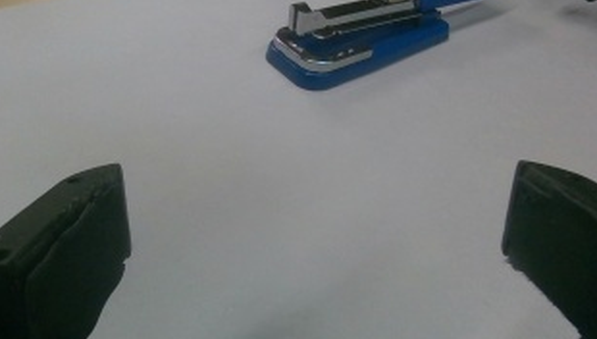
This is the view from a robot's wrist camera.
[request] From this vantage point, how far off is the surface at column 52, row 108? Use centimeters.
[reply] around 22.5 cm
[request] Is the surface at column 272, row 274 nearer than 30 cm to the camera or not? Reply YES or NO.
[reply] YES
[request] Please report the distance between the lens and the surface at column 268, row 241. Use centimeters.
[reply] around 17.5 cm
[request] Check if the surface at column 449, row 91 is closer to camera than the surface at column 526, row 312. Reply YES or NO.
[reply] NO
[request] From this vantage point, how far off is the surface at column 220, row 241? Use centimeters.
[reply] around 17.3 cm
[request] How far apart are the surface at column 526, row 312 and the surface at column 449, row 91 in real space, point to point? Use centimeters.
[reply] around 14.3 cm
